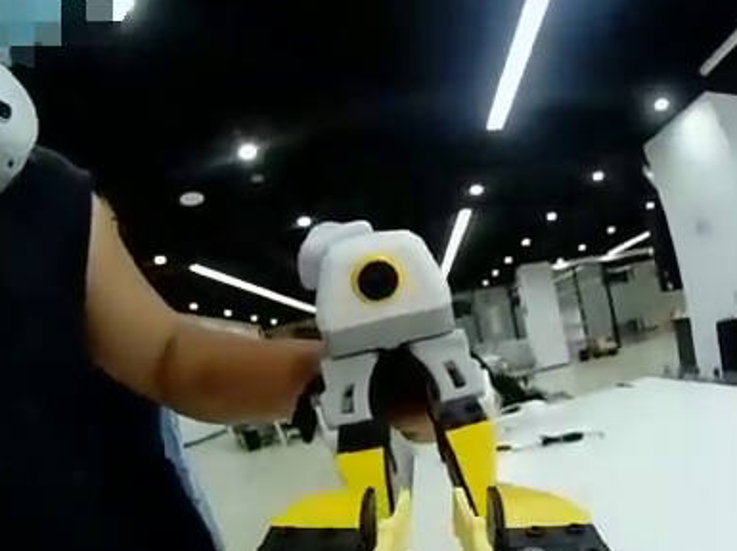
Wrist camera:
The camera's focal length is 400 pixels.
Operator: How far into the scene is the spot at pixel (x=267, y=477), counting from the camera? Tell me briefly.
Robot: The depth of the spot at pixel (x=267, y=477) is 397 centimetres.
Operator: The spot at pixel (x=602, y=295) is how far from the camera? Tell me briefly.
Robot: The range from the camera to the spot at pixel (x=602, y=295) is 475 centimetres.
Operator: What's the distance to the spot at pixel (x=592, y=92) from the camera position? Tell me briefly.
Robot: The spot at pixel (x=592, y=92) sits 250 centimetres from the camera.
